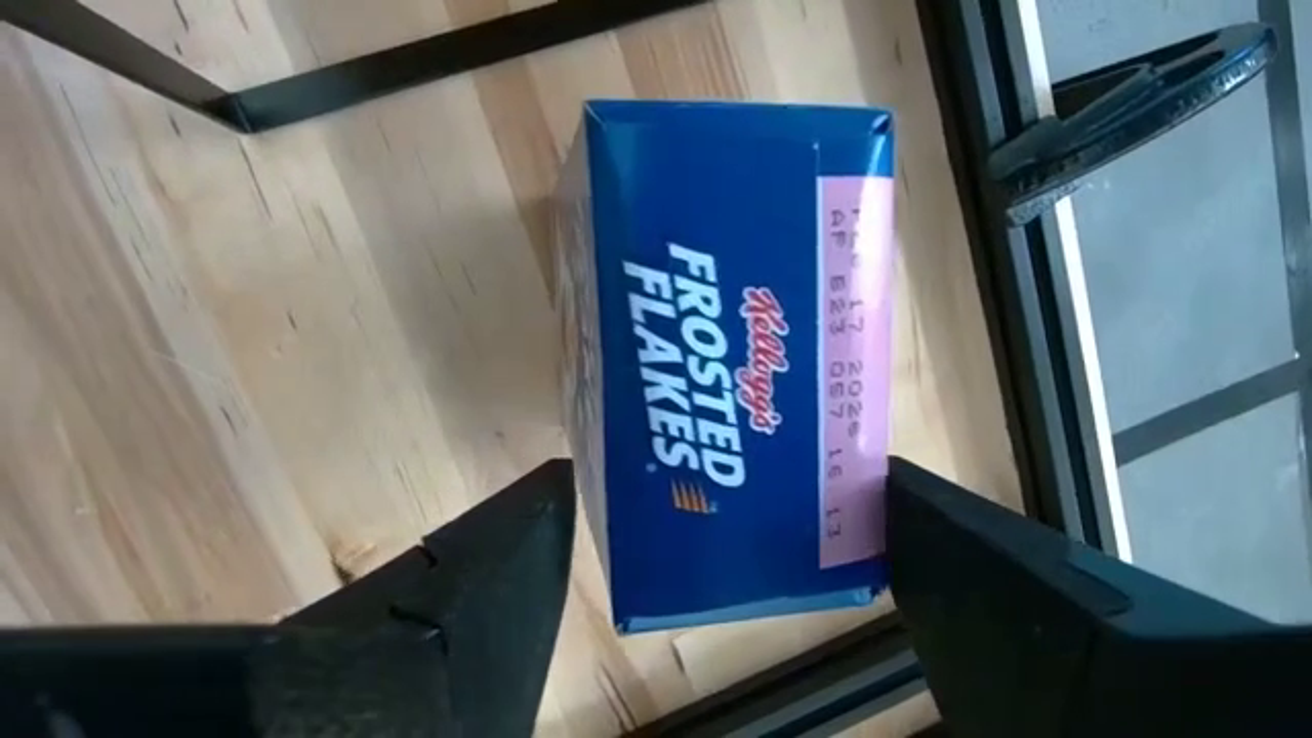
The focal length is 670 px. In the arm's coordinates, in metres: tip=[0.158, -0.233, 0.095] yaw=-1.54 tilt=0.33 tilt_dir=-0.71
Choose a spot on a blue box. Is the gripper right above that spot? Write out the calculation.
Blue box: at (728, 452)
Going straight down, the gripper lands at: (731, 483)
Offset right in the image: about -0.007 m
Offset up in the image: about 0.010 m
Image right, in the arm's axes = (cos(yaw), sin(yaw)) = (cos(-1.54), sin(-1.54)) = (0.031, -1.000)
Image up, in the arm's axes = (-sin(yaw), cos(yaw)) = (1.000, 0.031)
Move = offset right * image right + offset up * image up = -0.007 * (0.031, -1.000) + 0.010 * (1.000, 0.031) = (0.010, 0.007) m
Goal = tip + move = (0.158, -0.233) + (0.010, 0.007) = (0.168, -0.226) m
Length of the move = sqrt(0.010^2 + 0.007^2) = 0.012 m
Lined up (within 0.02 m)? 0.012 < 0.02, so yes
